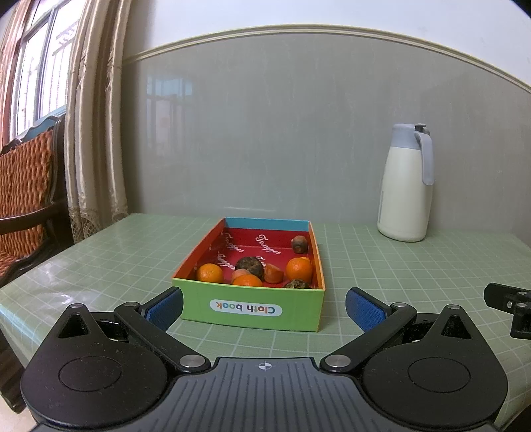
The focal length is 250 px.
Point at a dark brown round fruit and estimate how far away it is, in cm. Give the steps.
Pixel: (251, 264)
Opposite edges: (238, 260), (263, 270)
Size in the image = sqrt((263 - 238)**2 + (270 - 260)**2) = 27 px
Physical size ~ 4.1 cm
Distance = focal length * physical size / size in the image = 250 * 4.1 / 27 = 38.0 cm
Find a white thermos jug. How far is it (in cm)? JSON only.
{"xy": [408, 174], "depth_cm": 46.8}
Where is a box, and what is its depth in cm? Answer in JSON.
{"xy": [271, 306], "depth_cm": 25.5}
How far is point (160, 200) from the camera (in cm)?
75.6
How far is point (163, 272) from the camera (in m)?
0.383
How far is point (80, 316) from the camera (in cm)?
7.2
